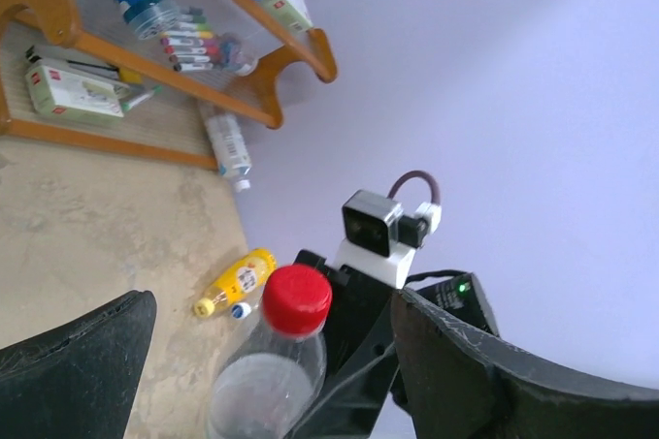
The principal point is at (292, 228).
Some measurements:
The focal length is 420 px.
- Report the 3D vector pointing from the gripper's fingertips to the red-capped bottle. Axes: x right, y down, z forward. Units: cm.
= (-0.2, 4.4, 6.0)
